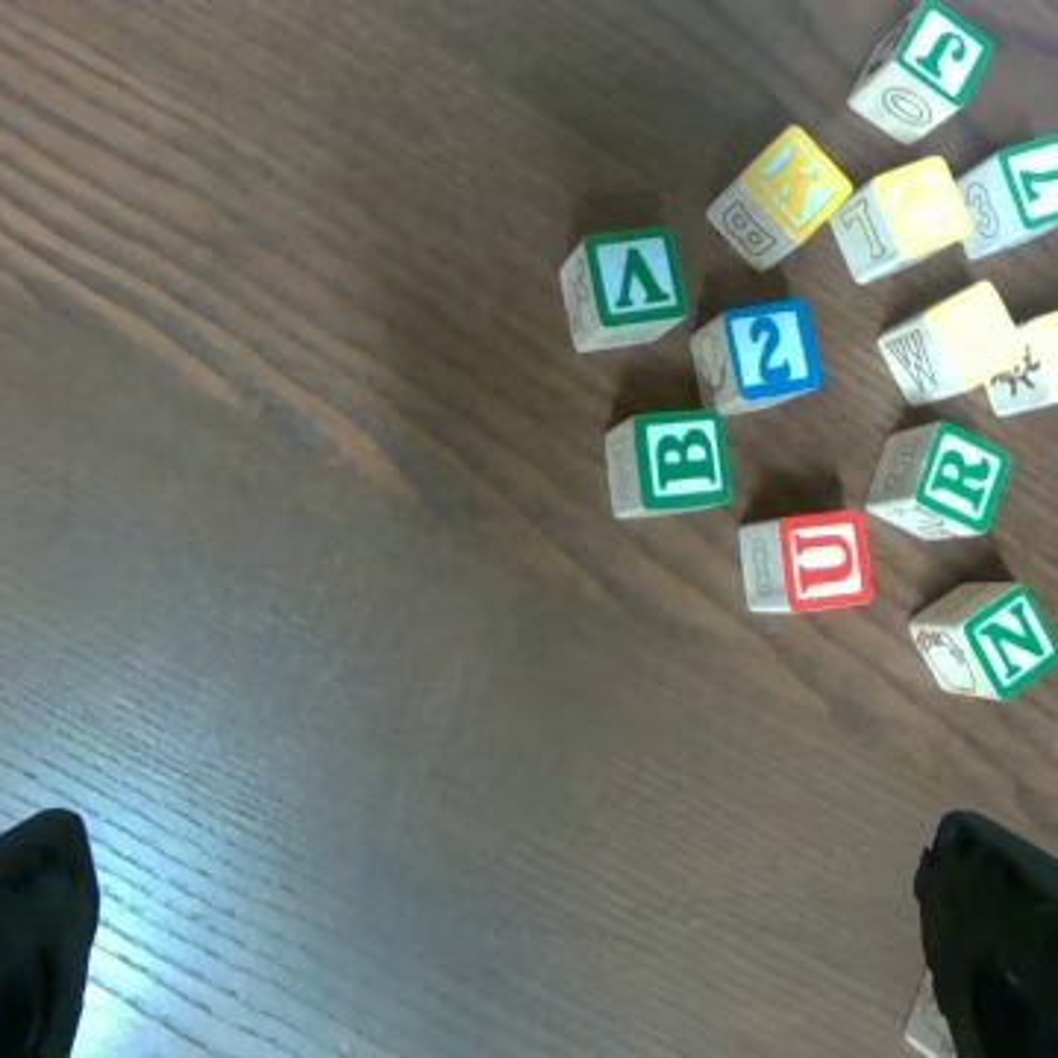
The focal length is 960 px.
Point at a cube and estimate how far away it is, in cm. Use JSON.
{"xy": [621, 274], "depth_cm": 29.8}
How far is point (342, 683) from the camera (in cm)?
30.4
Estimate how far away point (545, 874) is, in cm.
31.1
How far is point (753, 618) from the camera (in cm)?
33.1
